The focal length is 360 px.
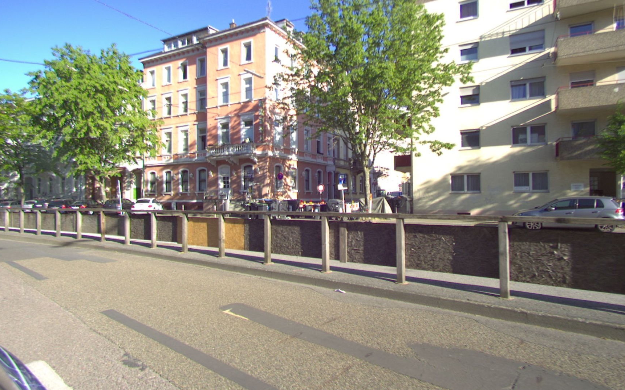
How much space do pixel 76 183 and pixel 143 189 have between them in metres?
6.05

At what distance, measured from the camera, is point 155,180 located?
3673 centimetres

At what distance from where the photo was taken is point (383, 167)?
187 ft

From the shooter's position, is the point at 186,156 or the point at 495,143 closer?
the point at 495,143

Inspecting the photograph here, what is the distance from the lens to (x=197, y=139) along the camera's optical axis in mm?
34312

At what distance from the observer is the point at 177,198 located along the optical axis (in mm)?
35361

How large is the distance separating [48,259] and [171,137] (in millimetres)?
27771

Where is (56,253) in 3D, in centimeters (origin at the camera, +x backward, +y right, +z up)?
(-1118, -803, -177)

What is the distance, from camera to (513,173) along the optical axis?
22510 mm

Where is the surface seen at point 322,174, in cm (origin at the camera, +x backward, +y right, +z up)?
(-3861, 106, 211)

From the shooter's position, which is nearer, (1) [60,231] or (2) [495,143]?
(1) [60,231]

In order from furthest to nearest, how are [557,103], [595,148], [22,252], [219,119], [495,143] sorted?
[219,119] → [495,143] → [557,103] → [595,148] → [22,252]

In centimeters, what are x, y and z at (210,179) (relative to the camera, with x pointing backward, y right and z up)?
(-3211, -912, 139)

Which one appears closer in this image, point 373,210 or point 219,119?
point 373,210

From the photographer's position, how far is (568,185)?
837 inches

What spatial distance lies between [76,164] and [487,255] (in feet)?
132

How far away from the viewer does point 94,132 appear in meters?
29.0

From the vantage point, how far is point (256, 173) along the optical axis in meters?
29.9

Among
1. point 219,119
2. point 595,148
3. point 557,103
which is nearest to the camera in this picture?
point 595,148

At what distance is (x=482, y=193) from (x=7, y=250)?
24.0 m

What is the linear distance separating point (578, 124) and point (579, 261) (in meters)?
23.4

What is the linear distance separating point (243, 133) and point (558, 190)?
23.0 m

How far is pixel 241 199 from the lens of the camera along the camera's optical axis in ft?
101
